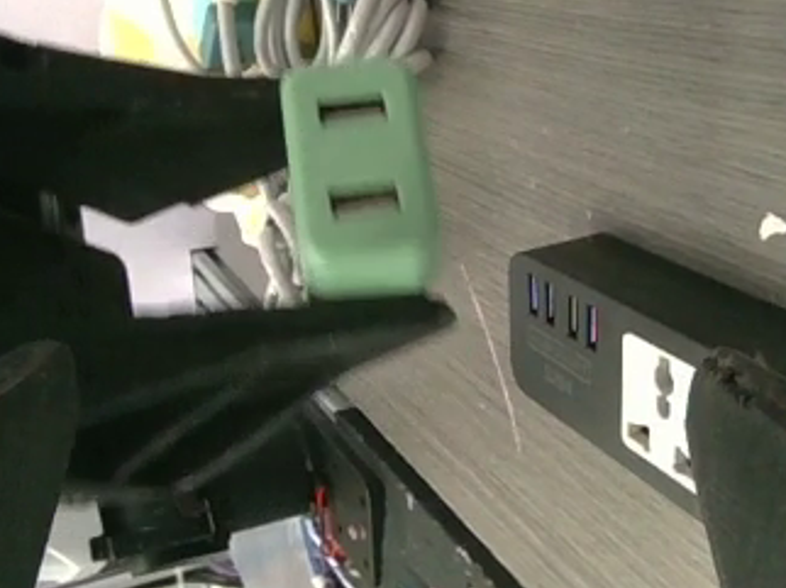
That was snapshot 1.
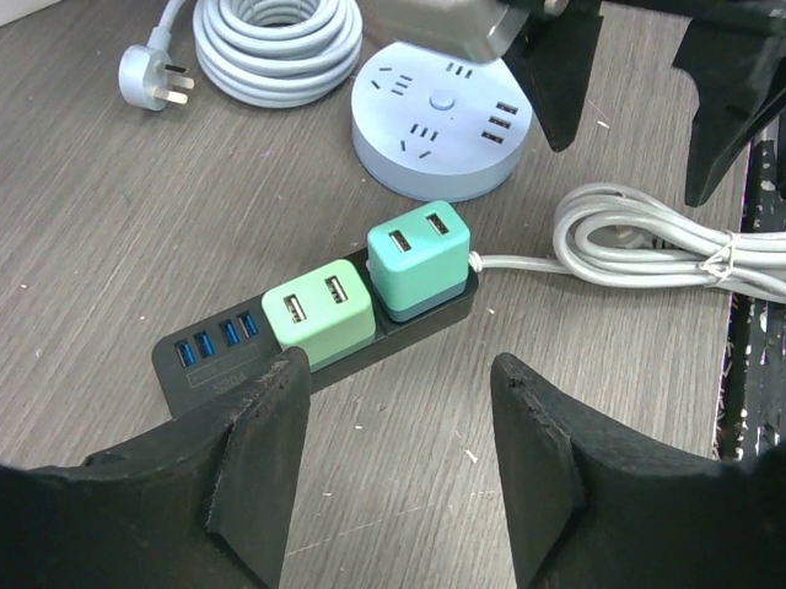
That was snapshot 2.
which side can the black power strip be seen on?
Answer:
Left.
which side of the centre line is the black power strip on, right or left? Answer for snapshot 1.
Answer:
Right.
